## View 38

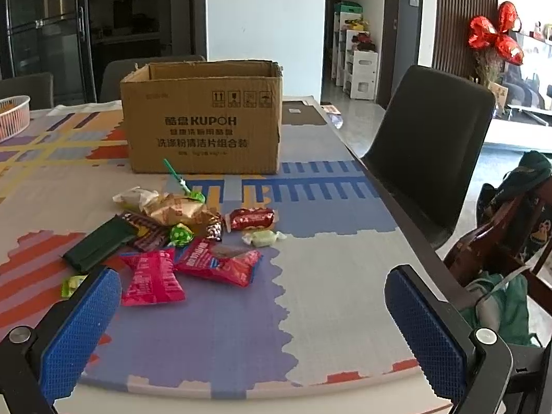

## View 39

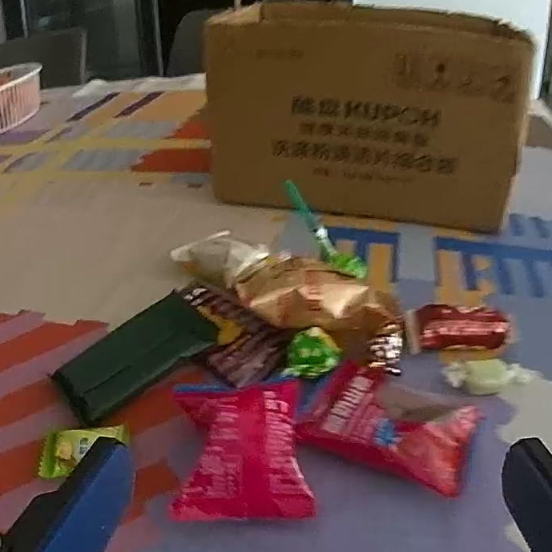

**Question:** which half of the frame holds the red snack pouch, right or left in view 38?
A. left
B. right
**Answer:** A

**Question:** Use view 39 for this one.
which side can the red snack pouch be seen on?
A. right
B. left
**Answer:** A

